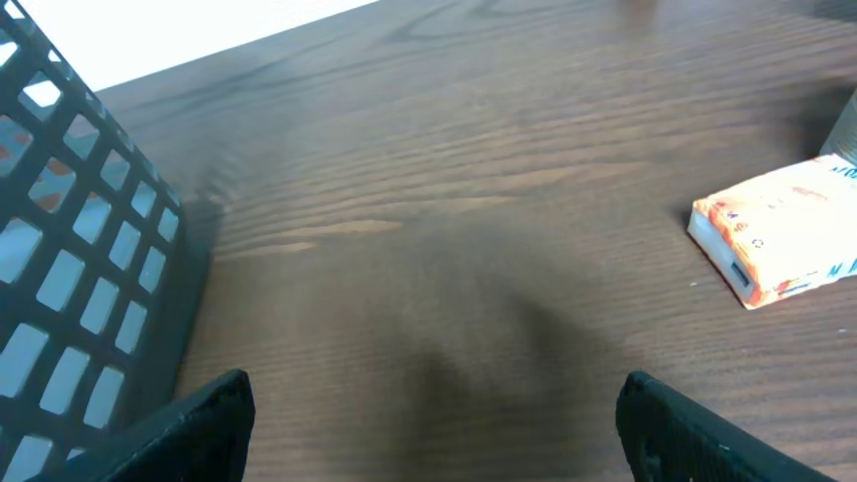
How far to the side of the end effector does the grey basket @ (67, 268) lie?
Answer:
left: 161 mm
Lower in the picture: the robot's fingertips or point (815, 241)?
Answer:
the robot's fingertips
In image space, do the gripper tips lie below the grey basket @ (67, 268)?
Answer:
yes
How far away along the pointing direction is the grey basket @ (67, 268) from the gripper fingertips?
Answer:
roughly 95 mm
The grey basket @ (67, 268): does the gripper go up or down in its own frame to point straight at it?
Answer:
down
